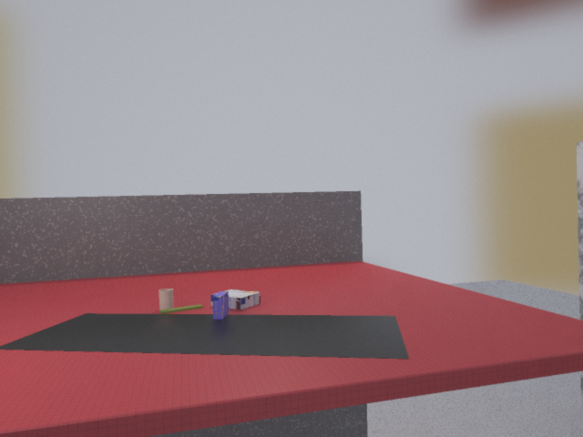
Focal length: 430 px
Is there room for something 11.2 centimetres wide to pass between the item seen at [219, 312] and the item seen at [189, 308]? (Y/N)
N.
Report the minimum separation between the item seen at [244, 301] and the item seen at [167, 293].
About 8.7 centimetres.
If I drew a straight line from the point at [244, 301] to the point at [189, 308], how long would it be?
About 12.8 centimetres.
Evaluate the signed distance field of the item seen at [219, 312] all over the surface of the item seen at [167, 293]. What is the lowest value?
About 12.8 centimetres.
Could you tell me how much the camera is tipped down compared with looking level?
About 1°.
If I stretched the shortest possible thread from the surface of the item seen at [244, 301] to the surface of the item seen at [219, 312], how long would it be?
About 3.1 centimetres.
